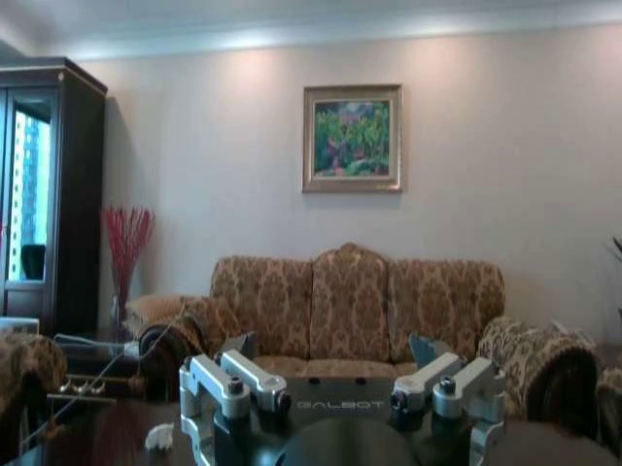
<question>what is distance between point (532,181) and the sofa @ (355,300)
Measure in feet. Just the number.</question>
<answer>4.9</answer>
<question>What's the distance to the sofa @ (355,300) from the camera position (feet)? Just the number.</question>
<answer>7.0</answer>
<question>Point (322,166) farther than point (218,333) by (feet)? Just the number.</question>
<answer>2.4</answer>
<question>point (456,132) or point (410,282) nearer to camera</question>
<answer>point (410,282)</answer>
